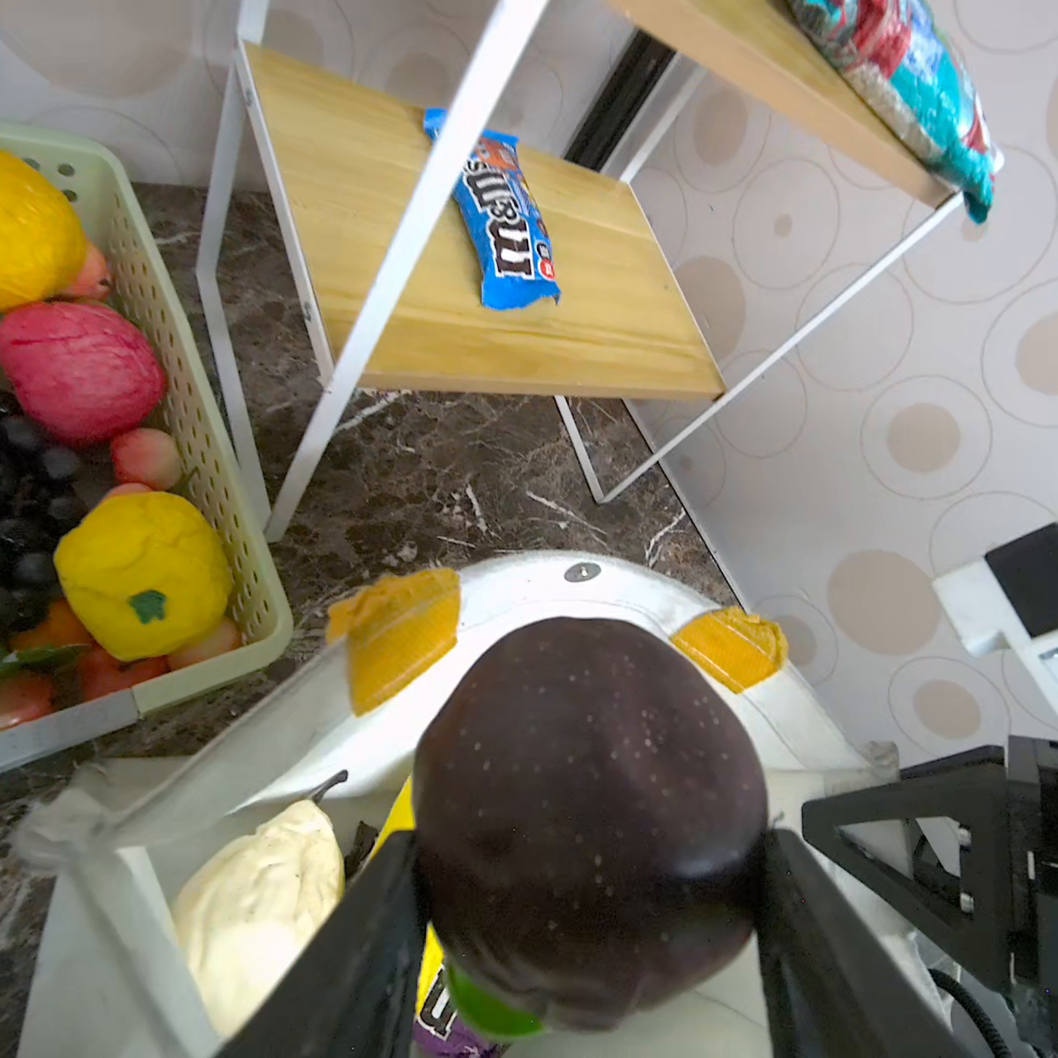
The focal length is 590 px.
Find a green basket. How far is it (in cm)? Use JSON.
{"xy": [76, 163], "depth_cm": 32.3}
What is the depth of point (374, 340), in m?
0.246
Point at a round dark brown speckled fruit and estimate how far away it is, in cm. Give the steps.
Location: (587, 765)
Endpoints: (417, 824), (765, 824)
Apparent size = 765 − 417 = 348 px
Actual size ≈ 5.0 cm
Depth = focal length × actual size / apparent size = 590 × 5.0 / 348 = 8.5 cm
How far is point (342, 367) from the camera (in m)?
0.254
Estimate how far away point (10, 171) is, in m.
0.281
